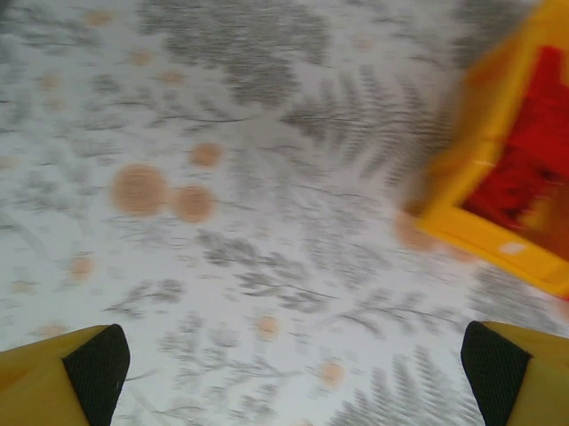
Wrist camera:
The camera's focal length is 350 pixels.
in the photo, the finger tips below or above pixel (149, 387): above
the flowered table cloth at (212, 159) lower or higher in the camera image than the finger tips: higher
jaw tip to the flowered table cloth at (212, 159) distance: 20 cm
